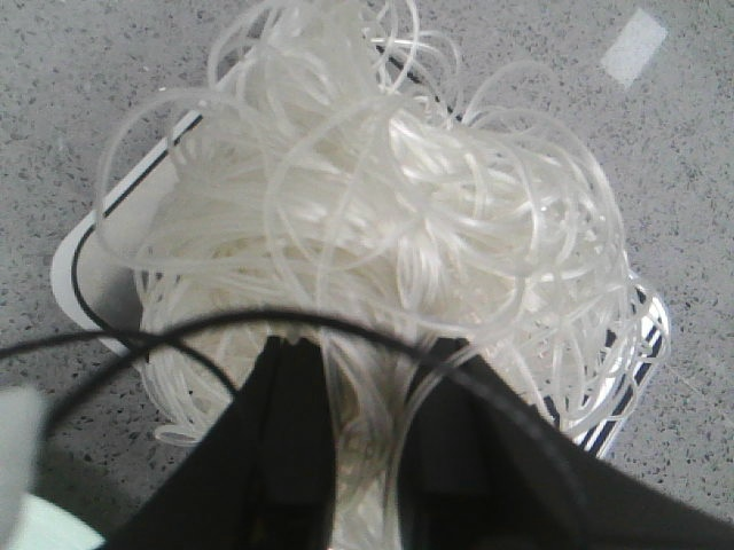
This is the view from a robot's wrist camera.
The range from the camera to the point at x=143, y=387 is 20.7 cm.
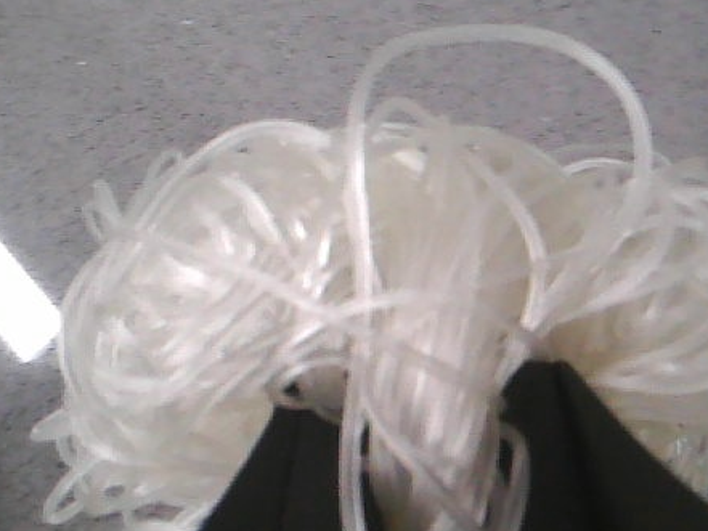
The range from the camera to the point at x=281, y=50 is 53.5 cm.
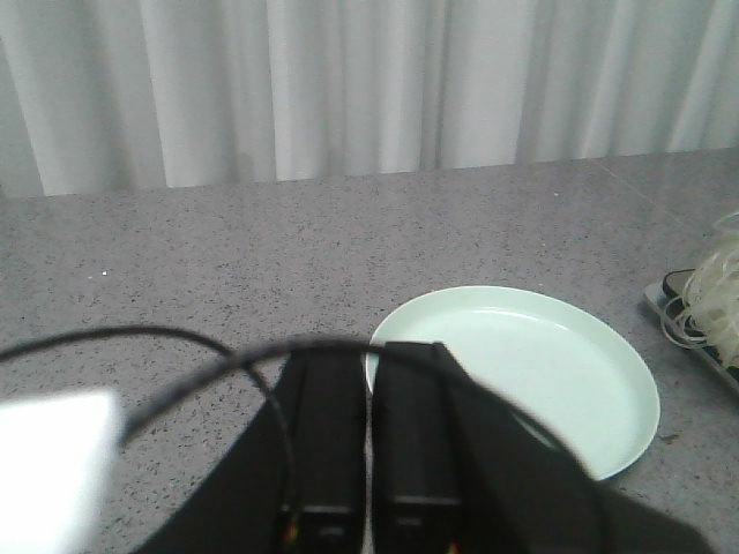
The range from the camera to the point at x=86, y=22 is 58.7 cm.
